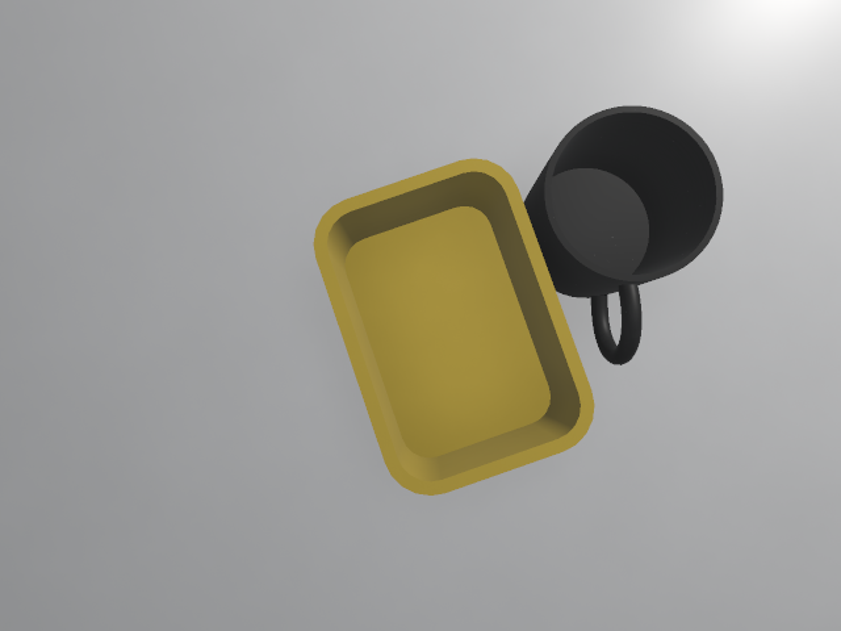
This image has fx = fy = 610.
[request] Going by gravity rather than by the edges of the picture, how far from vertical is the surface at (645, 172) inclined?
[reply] ~1 deg
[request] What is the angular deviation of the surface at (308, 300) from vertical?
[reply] ~90 deg
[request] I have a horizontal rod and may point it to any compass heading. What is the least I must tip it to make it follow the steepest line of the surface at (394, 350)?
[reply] ~0 deg
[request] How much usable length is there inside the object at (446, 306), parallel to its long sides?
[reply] ~0.144 m
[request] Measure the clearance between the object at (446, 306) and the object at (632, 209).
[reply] ~0.006 m
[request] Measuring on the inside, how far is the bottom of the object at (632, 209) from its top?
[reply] ~0.088 m
